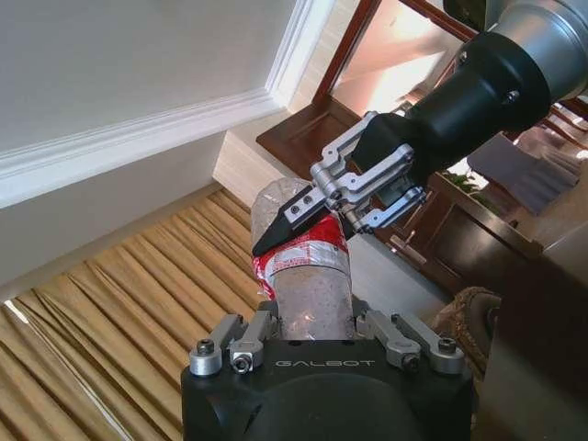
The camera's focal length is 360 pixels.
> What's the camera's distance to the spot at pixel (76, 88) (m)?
1.61 m
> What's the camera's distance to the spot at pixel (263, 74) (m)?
2.75 m
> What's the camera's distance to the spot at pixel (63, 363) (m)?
1.85 m
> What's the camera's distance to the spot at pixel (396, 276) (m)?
2.17 m
